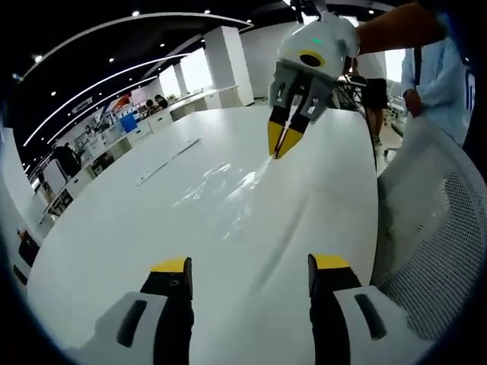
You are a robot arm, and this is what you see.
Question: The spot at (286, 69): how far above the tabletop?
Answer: about 20 centimetres

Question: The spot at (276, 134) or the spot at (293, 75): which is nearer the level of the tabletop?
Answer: the spot at (276, 134)

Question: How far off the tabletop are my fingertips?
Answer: about 9 centimetres

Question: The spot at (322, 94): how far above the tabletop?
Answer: about 16 centimetres

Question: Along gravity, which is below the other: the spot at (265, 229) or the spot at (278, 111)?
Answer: the spot at (265, 229)

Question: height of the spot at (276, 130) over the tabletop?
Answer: about 12 centimetres

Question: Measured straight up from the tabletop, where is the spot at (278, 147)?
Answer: about 10 centimetres

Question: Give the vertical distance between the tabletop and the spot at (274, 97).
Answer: about 16 centimetres

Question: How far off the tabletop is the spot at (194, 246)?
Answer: about 0 centimetres

